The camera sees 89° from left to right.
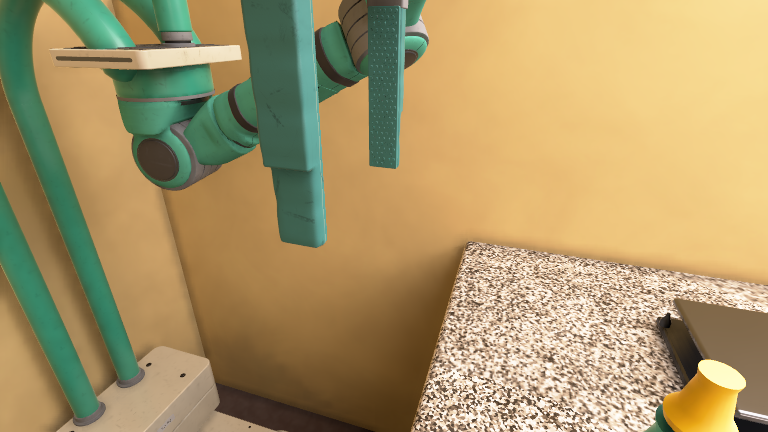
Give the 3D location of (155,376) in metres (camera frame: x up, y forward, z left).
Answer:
(-0.525, 1.281, 0.747)

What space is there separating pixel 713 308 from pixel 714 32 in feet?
1.684

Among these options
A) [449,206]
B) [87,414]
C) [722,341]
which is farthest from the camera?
[87,414]

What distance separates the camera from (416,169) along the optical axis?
1.040 meters

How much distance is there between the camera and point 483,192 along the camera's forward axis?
1.008m

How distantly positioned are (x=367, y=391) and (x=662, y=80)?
130.6cm

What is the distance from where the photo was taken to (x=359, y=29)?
1.634ft

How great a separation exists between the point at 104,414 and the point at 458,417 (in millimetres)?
1130

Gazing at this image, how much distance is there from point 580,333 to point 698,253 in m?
0.408

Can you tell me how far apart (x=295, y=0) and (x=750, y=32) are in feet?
3.099

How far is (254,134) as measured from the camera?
0.656m

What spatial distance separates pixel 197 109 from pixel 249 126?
0.478ft

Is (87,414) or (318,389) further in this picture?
(318,389)

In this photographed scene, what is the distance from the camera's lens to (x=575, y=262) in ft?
3.201

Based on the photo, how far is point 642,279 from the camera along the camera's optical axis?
908 millimetres

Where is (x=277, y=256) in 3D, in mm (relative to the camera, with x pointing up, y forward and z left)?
(-137, 1329, 361)

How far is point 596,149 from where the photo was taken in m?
0.883

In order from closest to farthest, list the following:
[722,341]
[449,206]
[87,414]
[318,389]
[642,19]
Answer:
[722,341]
[642,19]
[449,206]
[87,414]
[318,389]

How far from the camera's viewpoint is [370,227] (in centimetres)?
116.2

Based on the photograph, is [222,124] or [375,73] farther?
[222,124]

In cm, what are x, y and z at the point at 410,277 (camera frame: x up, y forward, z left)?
(-18.7, 118.9, -8.0)

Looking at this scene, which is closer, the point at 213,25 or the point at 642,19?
the point at 642,19

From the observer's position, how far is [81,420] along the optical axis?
1.119 m
